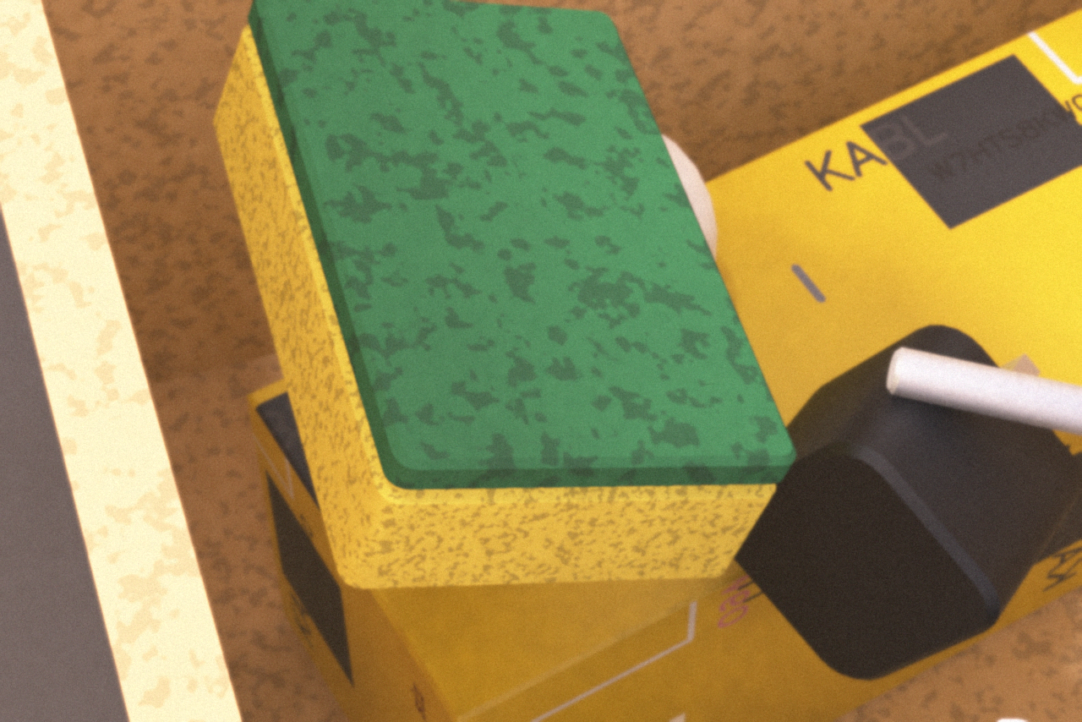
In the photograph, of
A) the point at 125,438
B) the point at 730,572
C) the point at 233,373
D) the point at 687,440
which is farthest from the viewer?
the point at 233,373

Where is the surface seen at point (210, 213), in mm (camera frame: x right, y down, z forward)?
(-63, -28, 488)

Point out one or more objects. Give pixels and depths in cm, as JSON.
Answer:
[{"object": "plug", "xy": [905, 515], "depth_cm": 36.9}]

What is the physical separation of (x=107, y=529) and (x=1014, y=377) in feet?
0.56

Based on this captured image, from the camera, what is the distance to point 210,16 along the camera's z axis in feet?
1.47

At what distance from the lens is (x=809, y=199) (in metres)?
0.46

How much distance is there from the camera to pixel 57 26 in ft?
1.44

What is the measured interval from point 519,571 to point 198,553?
0.567 ft

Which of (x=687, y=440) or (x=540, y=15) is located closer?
(x=687, y=440)

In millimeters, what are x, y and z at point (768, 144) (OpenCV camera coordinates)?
(47, -44, 525)

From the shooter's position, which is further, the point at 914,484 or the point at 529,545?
the point at 914,484

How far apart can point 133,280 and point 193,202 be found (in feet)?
0.08

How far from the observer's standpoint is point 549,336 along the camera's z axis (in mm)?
338

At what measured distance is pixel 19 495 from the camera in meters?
0.51

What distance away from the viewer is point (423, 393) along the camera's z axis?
1.061ft

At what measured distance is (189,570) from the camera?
9.61 inches

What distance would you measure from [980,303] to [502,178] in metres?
0.12

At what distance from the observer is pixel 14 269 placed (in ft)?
1.79
